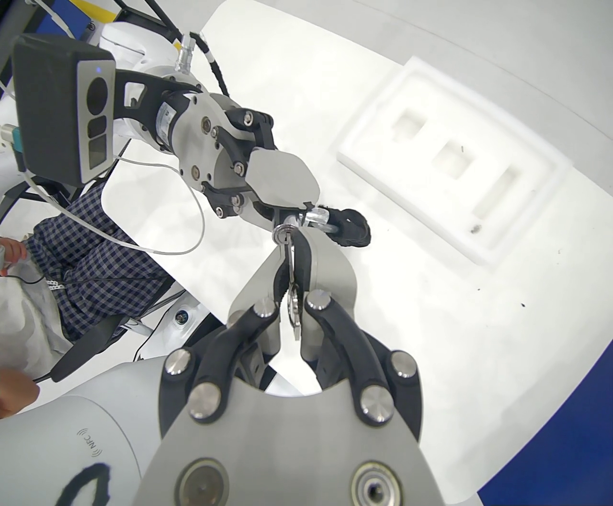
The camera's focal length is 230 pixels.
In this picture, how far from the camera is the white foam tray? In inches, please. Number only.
14.2
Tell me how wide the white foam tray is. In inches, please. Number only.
8.4
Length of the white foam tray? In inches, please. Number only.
12.6
